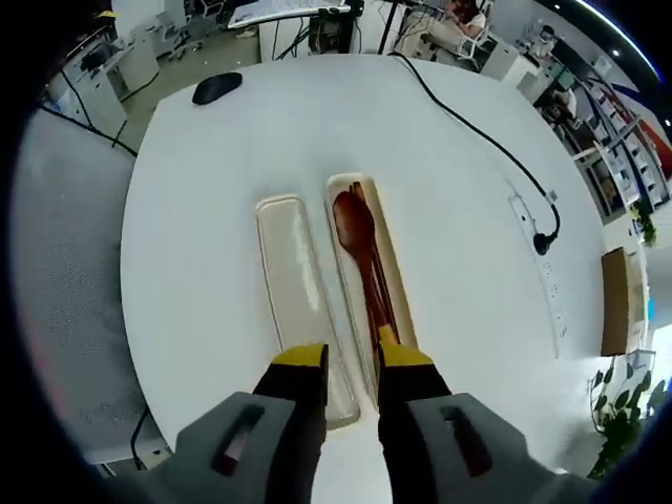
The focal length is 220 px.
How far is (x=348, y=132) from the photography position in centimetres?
27.5

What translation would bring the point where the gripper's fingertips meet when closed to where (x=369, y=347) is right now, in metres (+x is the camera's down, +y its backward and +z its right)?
(0.039, -0.060, 0.008)

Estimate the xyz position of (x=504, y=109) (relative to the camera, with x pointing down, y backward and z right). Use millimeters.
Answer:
(-371, -413, 432)

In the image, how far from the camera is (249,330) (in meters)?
0.18

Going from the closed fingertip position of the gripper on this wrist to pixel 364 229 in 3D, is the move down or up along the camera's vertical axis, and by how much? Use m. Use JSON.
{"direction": "up", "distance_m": 0.069}

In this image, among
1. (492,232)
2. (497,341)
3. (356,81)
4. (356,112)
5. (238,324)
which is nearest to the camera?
(238,324)

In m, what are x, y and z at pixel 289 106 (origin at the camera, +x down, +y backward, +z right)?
(-0.210, -0.283, -0.089)

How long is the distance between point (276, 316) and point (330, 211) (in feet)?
0.39

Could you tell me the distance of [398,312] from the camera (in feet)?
0.62

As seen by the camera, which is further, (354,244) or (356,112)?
(356,112)

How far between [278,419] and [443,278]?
8.55 inches

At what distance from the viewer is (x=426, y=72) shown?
0.40m

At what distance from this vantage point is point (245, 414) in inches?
1.76

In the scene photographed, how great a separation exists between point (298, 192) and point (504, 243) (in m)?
0.28

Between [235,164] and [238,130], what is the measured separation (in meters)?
0.07

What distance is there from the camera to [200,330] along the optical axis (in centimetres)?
17.2

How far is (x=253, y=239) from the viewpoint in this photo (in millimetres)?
210

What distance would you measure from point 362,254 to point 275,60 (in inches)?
18.47

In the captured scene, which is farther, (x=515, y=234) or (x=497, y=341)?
(x=515, y=234)

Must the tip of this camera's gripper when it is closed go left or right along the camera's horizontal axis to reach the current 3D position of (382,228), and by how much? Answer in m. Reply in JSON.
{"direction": "right", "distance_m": 0.023}

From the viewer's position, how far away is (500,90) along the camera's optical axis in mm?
474

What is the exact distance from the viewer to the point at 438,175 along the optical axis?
27.1cm

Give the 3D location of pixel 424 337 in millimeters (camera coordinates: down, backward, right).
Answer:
(94, -201, 77)

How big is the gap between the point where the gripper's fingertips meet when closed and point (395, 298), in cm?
7.4

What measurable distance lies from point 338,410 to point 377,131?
0.34 metres

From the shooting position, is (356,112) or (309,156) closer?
(309,156)

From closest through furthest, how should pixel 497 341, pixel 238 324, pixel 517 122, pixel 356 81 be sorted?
1. pixel 238 324
2. pixel 497 341
3. pixel 356 81
4. pixel 517 122
